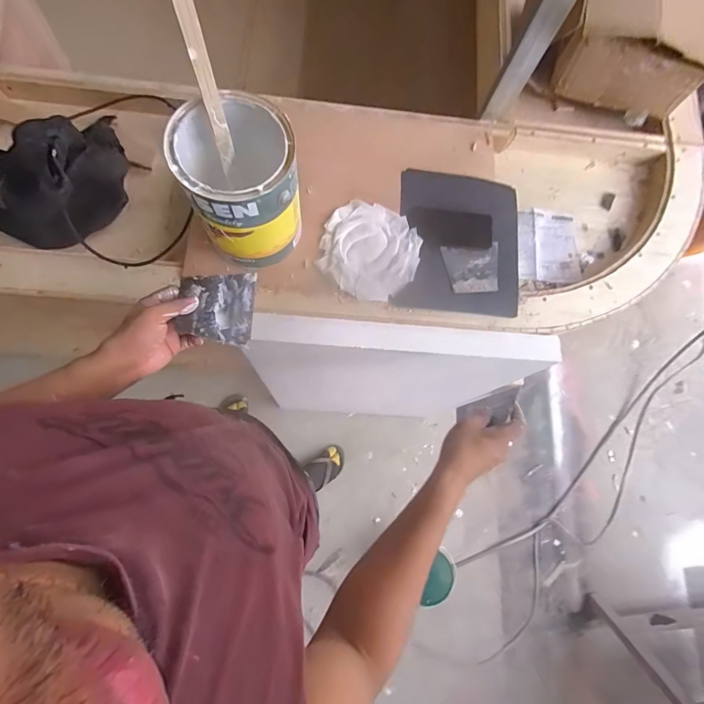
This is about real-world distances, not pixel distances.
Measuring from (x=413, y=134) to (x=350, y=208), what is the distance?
21.9cm

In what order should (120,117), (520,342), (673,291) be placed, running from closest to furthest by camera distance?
(520,342)
(120,117)
(673,291)

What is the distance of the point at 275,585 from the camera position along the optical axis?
0.276m

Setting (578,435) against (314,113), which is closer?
(314,113)

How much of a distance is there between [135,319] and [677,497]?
1962 millimetres

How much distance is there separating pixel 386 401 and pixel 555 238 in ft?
2.903

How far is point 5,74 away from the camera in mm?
700

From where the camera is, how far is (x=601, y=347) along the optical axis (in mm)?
1641

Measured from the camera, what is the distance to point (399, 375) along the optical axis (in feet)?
4.841

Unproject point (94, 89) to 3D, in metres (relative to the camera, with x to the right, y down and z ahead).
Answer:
(-0.497, -0.507, 0.710)

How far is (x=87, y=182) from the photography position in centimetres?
63.6

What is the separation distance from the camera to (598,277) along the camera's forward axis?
724 mm

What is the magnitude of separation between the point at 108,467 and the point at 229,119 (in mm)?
490

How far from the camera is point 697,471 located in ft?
4.931

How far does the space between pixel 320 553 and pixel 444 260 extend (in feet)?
3.946

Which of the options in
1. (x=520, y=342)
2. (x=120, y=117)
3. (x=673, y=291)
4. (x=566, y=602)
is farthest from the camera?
(x=673, y=291)

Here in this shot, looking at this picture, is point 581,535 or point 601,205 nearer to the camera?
point 601,205

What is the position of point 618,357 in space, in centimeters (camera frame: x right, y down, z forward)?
(118.0, 2.4, 162.7)

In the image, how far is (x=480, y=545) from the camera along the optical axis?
4.852 feet

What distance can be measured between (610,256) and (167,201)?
92.6 centimetres

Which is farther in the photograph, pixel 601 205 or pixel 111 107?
pixel 601 205

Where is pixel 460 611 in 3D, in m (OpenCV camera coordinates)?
(0.443, 1.060, 1.500)

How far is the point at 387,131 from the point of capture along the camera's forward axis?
0.740m
